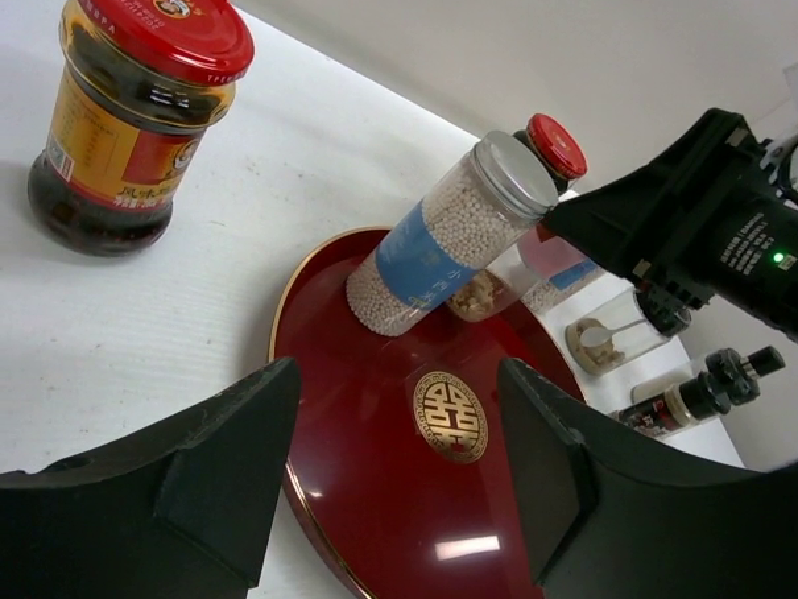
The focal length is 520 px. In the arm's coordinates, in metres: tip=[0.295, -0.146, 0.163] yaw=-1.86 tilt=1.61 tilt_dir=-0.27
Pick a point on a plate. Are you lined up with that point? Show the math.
Plate: pixel (383, 424)
Where the gripper would land if lowered vertically: (205, 518)
Offset right in the image: about 0.095 m
Offset up in the image: about 0.080 m
Image right, in the arm's axes = (cos(yaw), sin(yaw)) = (cos(-1.86), sin(-1.86)) = (-0.285, -0.958)
Image up, in the arm's axes = (-sin(yaw), cos(yaw)) = (0.958, -0.285)
Move = offset right * image right + offset up * image up = 0.095 * (-0.285, -0.958) + 0.080 * (0.958, -0.285) = (0.050, -0.114) m
Target = tip + move = (0.295, -0.146) + (0.050, -0.114) = (0.345, -0.260) m
Length of the move = sqrt(0.050^2 + (-0.114)^2) = 0.124 m
Lined up (within 0.02 m)? 0.124 >= 0.02, so no
